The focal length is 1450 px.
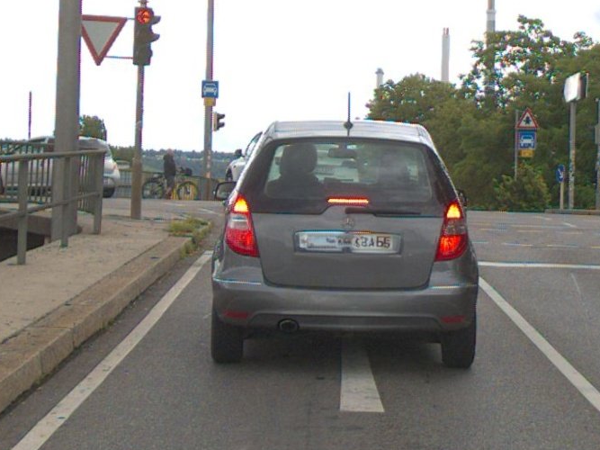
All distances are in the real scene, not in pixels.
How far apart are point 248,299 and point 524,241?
48.6 feet

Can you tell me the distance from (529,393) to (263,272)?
1.78 m

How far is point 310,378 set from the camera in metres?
9.04

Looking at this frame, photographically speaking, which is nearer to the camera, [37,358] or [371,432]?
[371,432]

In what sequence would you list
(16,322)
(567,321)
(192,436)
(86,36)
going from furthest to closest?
1. (86,36)
2. (567,321)
3. (16,322)
4. (192,436)

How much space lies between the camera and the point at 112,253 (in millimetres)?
15544

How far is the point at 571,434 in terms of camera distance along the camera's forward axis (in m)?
7.53

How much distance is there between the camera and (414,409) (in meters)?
8.09

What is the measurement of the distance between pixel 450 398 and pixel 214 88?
42.6m

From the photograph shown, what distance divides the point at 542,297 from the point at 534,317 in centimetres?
163

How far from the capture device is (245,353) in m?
9.33

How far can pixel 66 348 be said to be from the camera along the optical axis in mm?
9188

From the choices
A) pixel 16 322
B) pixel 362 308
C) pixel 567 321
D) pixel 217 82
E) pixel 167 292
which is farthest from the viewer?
pixel 217 82

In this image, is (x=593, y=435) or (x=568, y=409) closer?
(x=593, y=435)

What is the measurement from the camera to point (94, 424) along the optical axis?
25.1 ft

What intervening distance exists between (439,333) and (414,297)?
0.28 meters

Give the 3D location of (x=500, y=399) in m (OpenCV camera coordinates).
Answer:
(1.17, 0.96, 8.48)

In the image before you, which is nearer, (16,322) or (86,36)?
(16,322)

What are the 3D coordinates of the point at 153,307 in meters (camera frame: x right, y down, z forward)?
(-1.23, 0.66, 12.39)

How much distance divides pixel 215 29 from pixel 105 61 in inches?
1236

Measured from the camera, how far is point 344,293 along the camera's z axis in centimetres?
901

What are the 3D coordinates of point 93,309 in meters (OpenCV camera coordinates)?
(-1.48, 0.57, 10.56)

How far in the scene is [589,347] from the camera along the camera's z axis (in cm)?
1068
